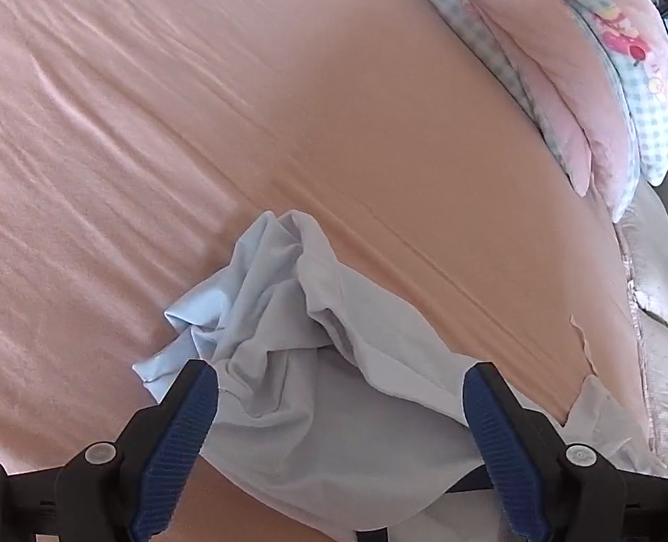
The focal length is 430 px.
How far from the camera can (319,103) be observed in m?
0.320

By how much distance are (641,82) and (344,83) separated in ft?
1.974

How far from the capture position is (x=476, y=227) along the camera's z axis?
39.6cm

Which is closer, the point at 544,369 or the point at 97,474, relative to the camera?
the point at 97,474

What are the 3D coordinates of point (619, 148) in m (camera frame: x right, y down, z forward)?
(0.496, -0.206, 0.612)

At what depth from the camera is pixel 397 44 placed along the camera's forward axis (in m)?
0.461

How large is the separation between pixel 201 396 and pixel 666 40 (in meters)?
0.858

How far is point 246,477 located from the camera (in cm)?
14.6

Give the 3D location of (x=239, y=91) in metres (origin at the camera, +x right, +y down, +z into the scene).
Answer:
(-0.065, -0.121, 0.271)

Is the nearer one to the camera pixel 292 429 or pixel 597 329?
pixel 292 429

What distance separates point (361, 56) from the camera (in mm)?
393

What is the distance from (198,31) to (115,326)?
0.221 meters

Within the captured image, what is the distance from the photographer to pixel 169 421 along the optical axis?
8.5 cm

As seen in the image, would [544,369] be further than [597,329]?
No

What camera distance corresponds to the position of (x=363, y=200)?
0.308m

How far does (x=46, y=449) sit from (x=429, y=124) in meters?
0.421

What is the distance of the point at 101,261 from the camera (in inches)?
7.01
